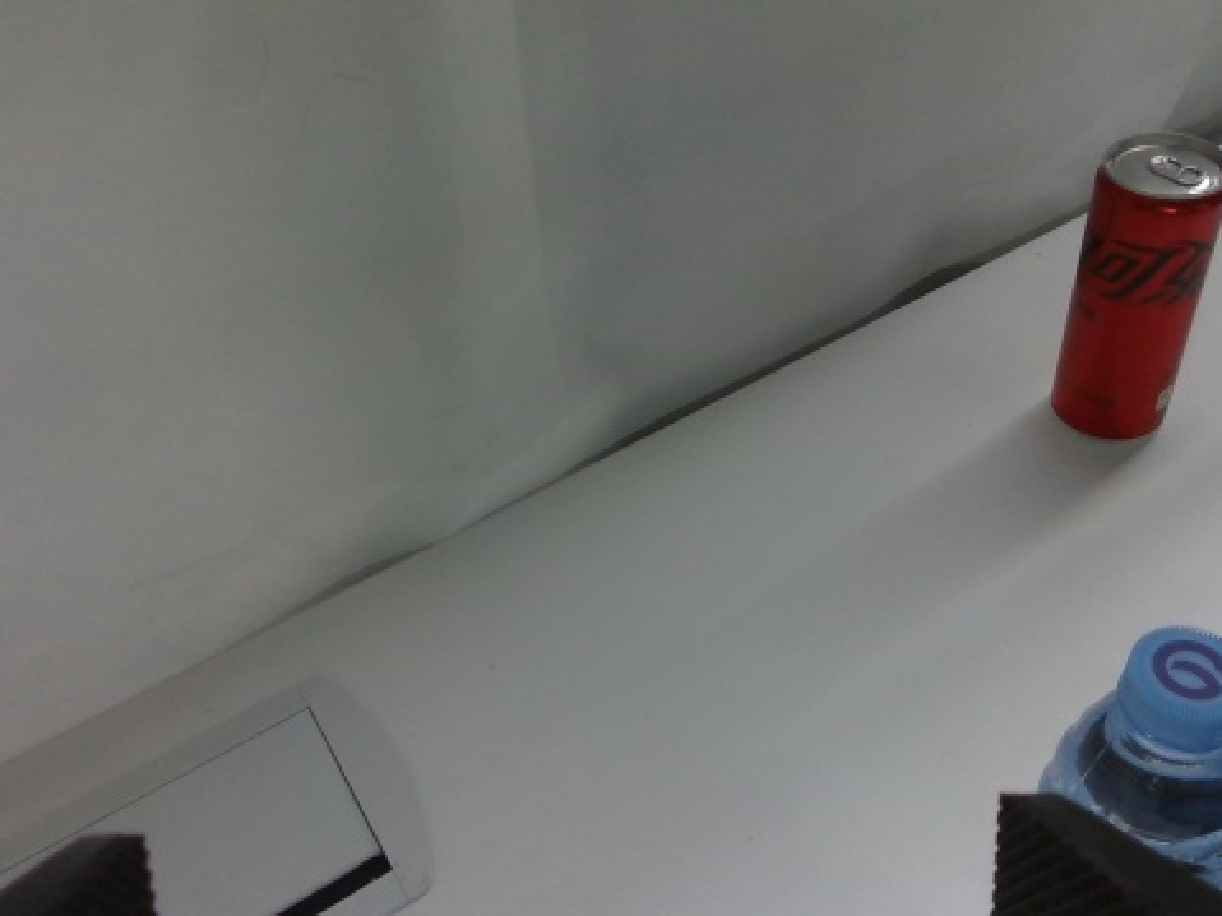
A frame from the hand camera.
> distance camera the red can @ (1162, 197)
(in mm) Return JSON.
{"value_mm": 474}
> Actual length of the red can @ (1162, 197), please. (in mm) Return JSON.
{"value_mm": 136}
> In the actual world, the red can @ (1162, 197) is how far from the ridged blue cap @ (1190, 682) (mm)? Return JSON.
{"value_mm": 252}
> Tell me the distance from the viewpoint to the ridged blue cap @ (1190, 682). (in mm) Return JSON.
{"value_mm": 299}
